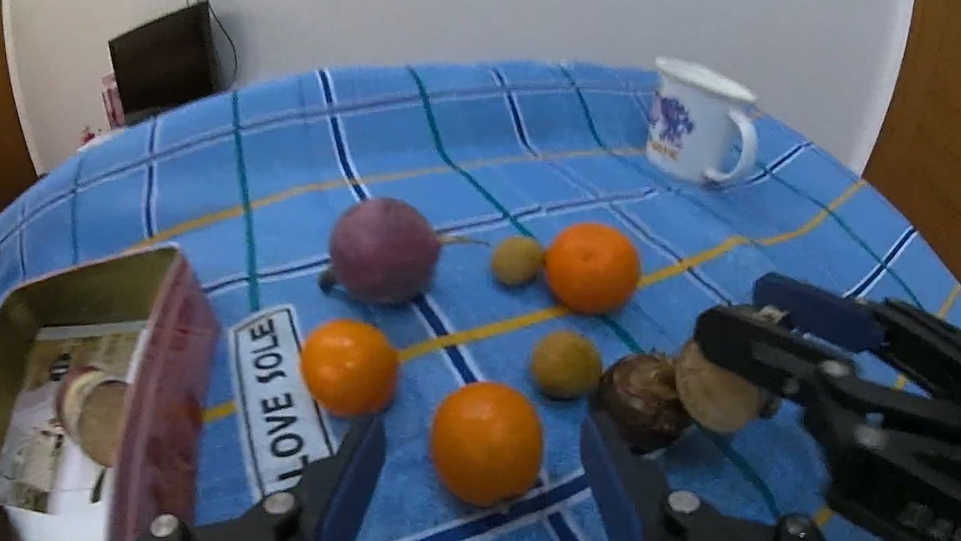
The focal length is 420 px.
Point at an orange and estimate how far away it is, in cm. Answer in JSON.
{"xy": [487, 442], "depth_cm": 11.7}
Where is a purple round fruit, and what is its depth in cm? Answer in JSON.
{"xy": [383, 259], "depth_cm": 16.4}
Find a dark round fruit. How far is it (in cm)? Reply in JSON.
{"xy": [643, 399], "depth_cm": 14.0}
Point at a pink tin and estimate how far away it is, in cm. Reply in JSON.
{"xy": [174, 369], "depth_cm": 12.6}
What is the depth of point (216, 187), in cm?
24.7
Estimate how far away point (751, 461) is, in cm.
14.0
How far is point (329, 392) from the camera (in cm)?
13.5
